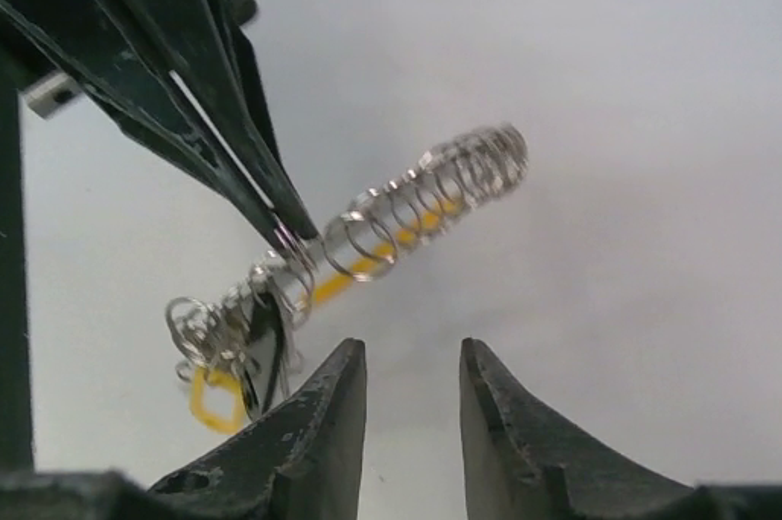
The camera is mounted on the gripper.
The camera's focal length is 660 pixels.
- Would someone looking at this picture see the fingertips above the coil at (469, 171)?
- No.
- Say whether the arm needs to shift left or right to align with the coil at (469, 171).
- That's right.
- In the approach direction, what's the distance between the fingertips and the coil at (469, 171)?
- 0.073 m forward.
